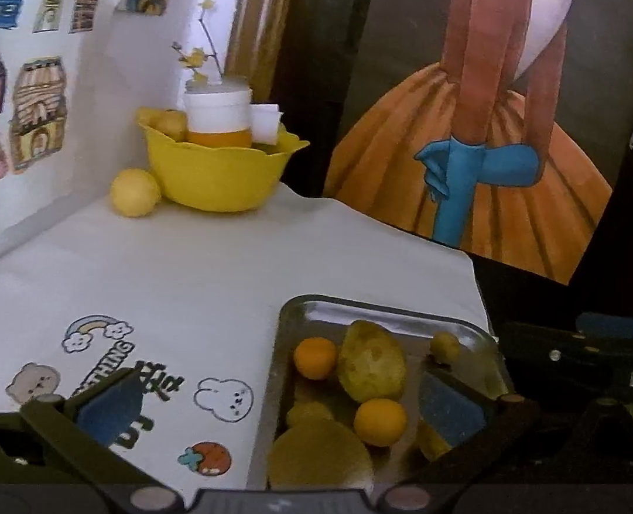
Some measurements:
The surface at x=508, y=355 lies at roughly 19.4 cm from the camera.
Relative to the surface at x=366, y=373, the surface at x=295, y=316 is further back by 9.0 cm.
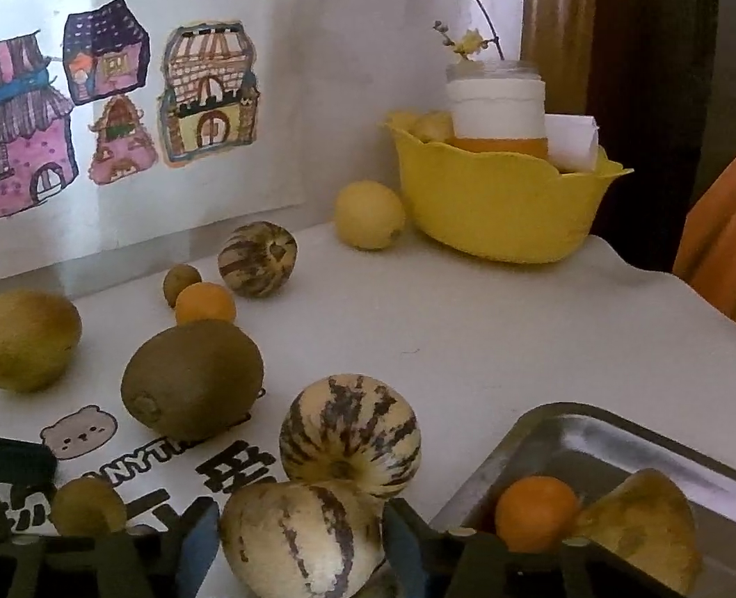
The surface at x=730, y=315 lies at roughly 59.2 cm from the camera.
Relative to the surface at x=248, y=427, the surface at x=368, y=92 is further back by 22.3 cm.
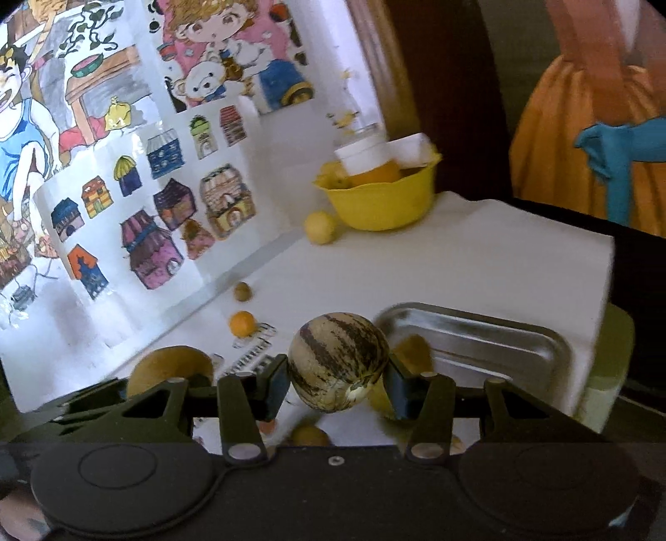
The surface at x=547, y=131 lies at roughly 47.5 cm from the camera.
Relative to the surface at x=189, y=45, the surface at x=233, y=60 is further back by 5.6 cm.
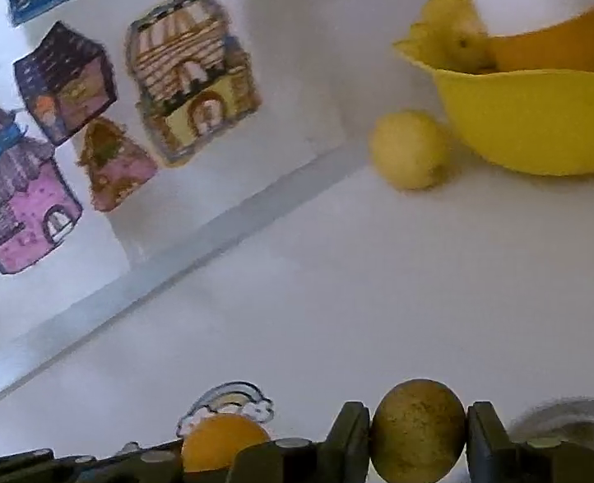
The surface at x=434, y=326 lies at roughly 32.5 cm from the camera.
